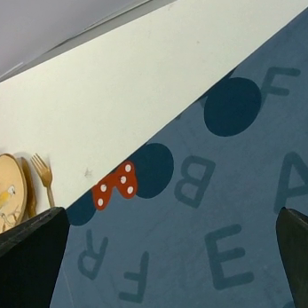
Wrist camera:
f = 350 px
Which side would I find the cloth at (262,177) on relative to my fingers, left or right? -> Right
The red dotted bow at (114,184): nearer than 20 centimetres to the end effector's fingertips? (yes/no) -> No
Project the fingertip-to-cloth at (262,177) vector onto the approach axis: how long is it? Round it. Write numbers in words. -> Fourteen centimetres
